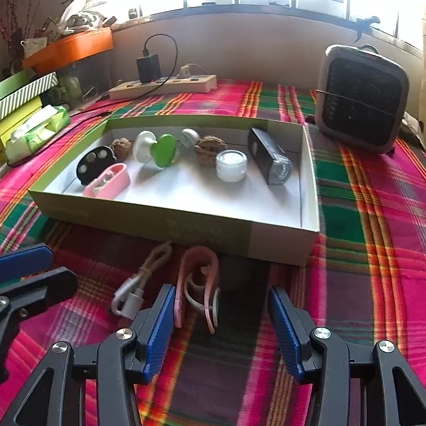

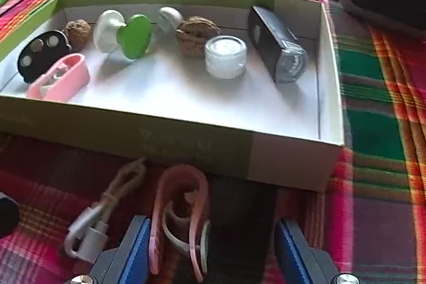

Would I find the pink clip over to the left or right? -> left
